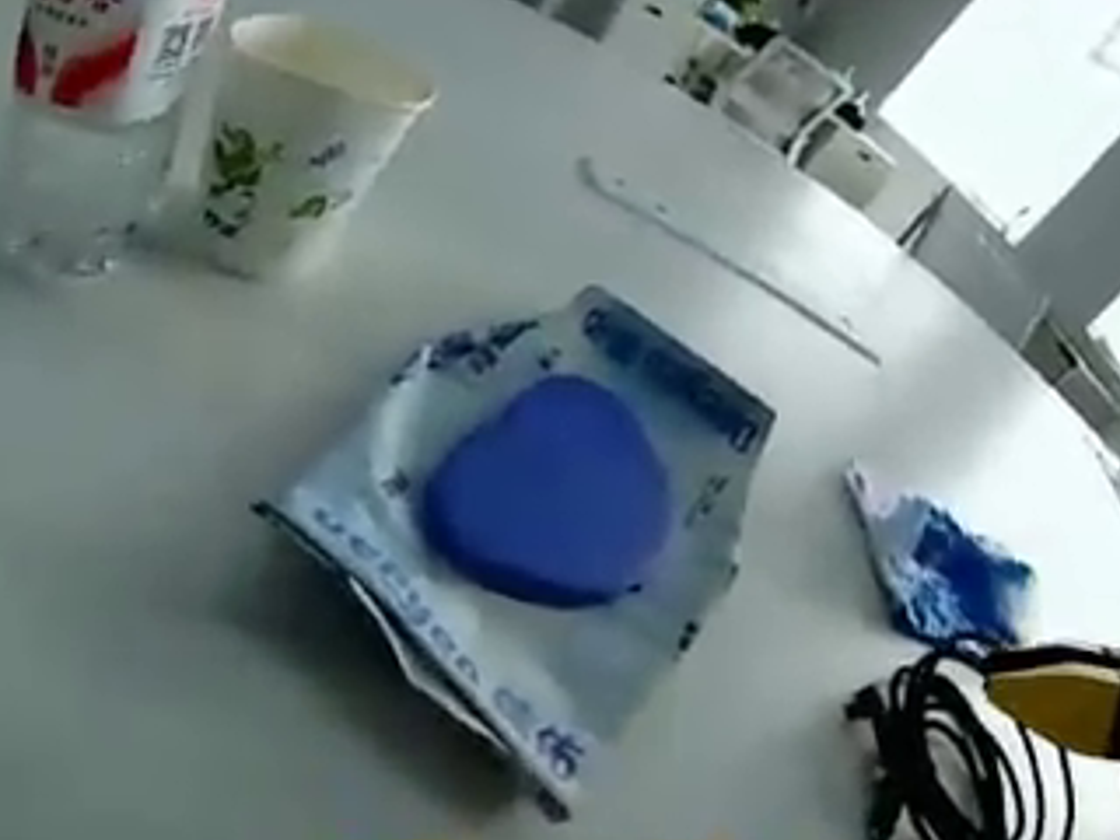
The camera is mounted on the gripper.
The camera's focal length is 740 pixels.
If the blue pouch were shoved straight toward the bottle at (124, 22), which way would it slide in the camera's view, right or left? Left
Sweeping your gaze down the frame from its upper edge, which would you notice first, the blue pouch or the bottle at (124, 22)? The bottle
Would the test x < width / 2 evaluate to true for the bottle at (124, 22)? Yes
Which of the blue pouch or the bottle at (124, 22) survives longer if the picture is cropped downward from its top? The blue pouch
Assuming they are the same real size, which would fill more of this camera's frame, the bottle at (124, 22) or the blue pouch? The bottle
